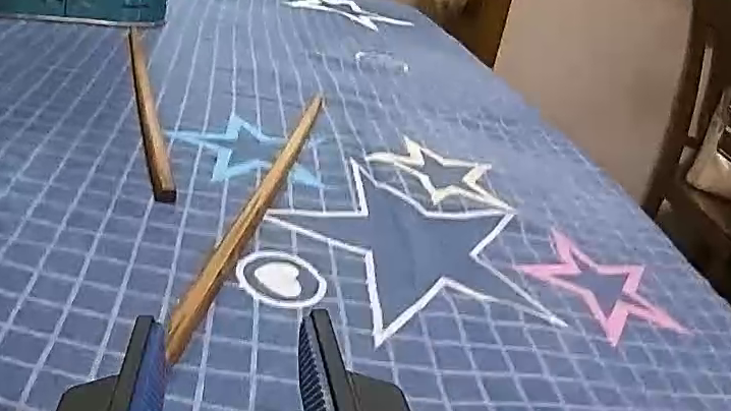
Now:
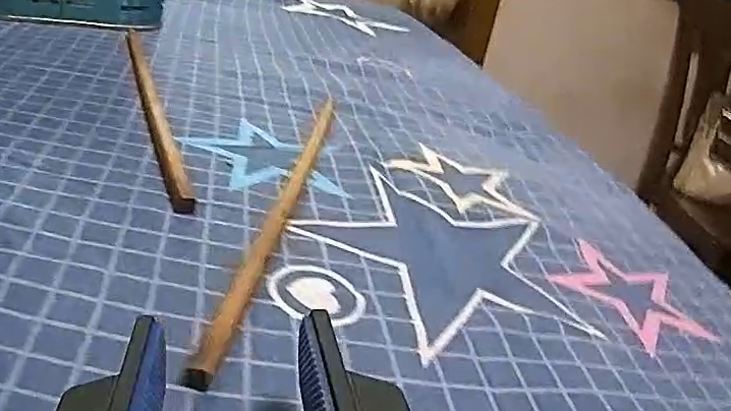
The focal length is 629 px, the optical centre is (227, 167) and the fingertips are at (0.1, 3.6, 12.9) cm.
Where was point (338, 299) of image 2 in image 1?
[301, 283]
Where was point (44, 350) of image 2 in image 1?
[25, 324]
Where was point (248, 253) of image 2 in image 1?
[222, 240]
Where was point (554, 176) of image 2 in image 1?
[539, 169]
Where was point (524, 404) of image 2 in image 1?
[472, 386]
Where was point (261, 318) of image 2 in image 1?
[226, 299]
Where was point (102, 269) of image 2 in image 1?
[84, 253]
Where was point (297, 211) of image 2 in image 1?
[274, 201]
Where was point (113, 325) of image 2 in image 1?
[88, 302]
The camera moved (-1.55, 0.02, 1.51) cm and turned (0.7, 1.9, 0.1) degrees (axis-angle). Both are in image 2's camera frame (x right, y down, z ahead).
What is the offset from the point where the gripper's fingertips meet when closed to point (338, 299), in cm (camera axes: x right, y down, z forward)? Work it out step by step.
Same point in image 1: (301, 283)
Lens distortion: small
Corrected for the turn = (301, 283) rotated by (-0.7, -1.9, -0.1) degrees = (280, 290)
Shift in x = 280 - 338 = -58 px
Pixels from centre = 280 - 227 = 53 px
Depth = (focal length * move right - pixels from centre * move ahead) / shift = (629 * (-1.55) - 53 * 1.51) / (-58) = (-974.95 - 80.03) / (-58) = -1054.98 / (-58) = 18.2 cm
Right of the camera = (x - centre x) * depth / focal length = (338 - 227) * 18.2 / 629 = 3.2 cm
Down from the camera = (y - centre y) * depth / focal length = (299 - 167) * 18.2 / 629 = 3.8 cm
From the fingertips = (right, down, depth) - fingertips = (3.2, 3.8, 18.2) - (0.1, 3.6, 12.9) = (3.1, 0.2, 5.3) cm
Would the fingertips close on that exact spot? no
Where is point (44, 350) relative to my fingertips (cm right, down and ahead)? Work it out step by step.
Same point in image 1: (25, 324)
Lens distortion: noticeable, but triangulation still works here
Corrected for the turn = (25, 324) rotated by (-0.7, -1.9, -0.1) degrees = (1, 334)
Shift in x = 1 - 44 = -43 px
Pixels from centre = 1 - 227 = -226 px
Depth = (focal length * move right - pixels from centre * move ahead) / shift = (629 * (-1.55) - (-226) * 1.51) / (-43) = (-974.95 - (-341.26)) / (-43) = -633.69 / (-43) = 14.7 cm
Right of the camera ≈ -4.6 cm
Down from the camera ≈ 4.5 cm
From the fingertips = (right, down, depth) - fingertips = (-4.6, 4.5, 14.7) - (0.1, 3.6, 12.9) = (-4.7, 0.9, 1.8) cm
Would the fingertips close on that exact spot? maybe
